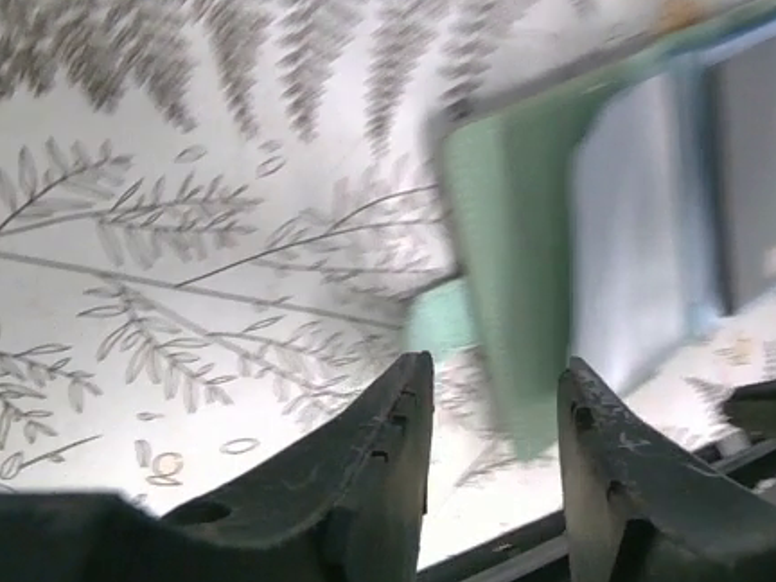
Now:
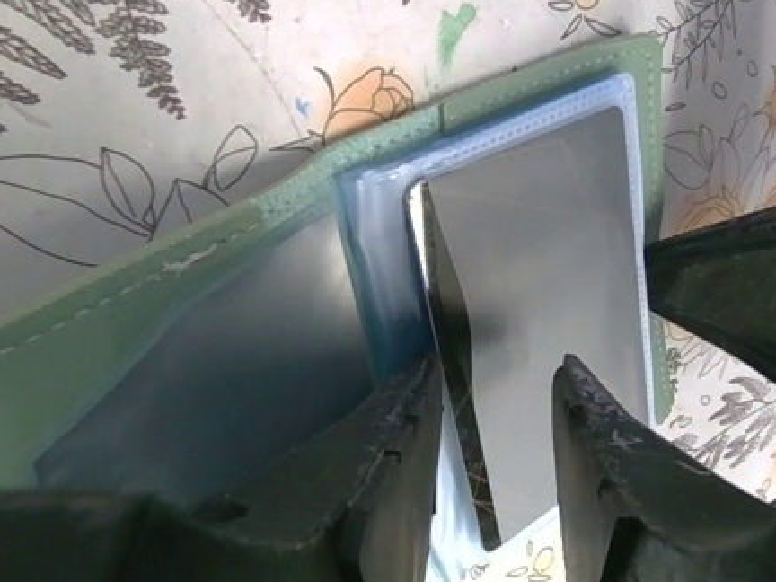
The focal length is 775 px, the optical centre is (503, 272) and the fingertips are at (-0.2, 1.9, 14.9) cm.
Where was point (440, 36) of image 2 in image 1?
out of view
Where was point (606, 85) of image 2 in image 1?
out of view
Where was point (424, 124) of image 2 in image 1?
[715, 26]
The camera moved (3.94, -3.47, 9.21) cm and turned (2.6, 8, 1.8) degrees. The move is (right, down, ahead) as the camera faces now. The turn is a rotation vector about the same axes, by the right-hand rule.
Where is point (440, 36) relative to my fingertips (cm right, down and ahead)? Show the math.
Same point in image 1: out of view, so can't triangulate
Depth: about 13.7 cm
Right of the camera = (x - centre x) * depth / focal length = (440 - 503) * 13.7 / 775 = -1.1 cm
Down from the camera = (y - centre y) * depth / focal length = (36 - 272) * 13.7 / 775 = -4.2 cm
From the fingertips = (right, down, depth) - fingertips = (-1.1, -4.2, 13.7) - (-0.2, 1.9, 14.9) = (-0.9, -6.1, -1.2) cm
Would closing now pinch that exact spot? no
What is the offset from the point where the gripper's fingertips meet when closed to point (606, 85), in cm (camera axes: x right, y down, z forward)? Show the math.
Same point in image 1: out of view, so can't triangulate
Depth: about 16.0 cm
Right of the camera = (x - centre x) * depth / focal length = (606 - 503) * 16.0 / 775 = 2.1 cm
Down from the camera = (y - centre y) * depth / focal length = (85 - 272) * 16.0 / 775 = -3.9 cm
From the fingertips = (right, down, depth) - fingertips = (2.1, -3.9, 16.0) - (-0.2, 1.9, 14.9) = (2.3, -5.8, 1.1) cm
Would closing now pinch that exact spot? no
